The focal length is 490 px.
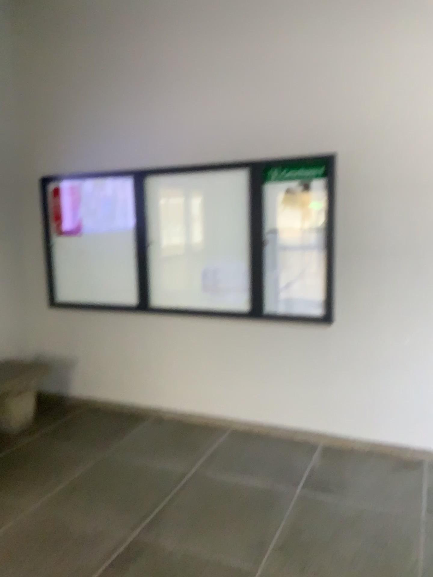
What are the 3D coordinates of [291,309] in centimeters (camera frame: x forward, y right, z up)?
(345, 54, -19)

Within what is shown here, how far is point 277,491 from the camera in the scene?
9.19 feet

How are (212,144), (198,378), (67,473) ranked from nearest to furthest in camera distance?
(67,473) → (212,144) → (198,378)

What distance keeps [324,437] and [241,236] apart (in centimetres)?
155

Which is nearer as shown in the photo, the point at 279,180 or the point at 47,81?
the point at 279,180

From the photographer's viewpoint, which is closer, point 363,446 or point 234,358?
point 363,446

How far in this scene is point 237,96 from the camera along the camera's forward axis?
3422 mm

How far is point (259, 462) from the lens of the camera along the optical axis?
3139mm

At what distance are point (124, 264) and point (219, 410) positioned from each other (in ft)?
4.61

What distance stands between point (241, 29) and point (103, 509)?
3.17 m

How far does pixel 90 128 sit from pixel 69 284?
4.37ft

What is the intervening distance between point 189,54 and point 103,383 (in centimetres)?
275

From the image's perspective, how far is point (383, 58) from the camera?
300cm

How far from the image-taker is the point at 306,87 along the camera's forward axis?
3213 mm

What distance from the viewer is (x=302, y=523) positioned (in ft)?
8.27

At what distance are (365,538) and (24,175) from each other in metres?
3.72

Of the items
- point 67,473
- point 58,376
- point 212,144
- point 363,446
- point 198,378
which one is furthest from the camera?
point 58,376

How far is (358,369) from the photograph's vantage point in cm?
332

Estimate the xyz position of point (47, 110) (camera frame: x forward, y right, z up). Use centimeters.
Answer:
(412, -142, 146)

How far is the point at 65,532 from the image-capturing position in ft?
8.17

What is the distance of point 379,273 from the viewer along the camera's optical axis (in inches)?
125

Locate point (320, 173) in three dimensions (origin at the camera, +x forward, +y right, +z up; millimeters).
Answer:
(3234, 696, 722)
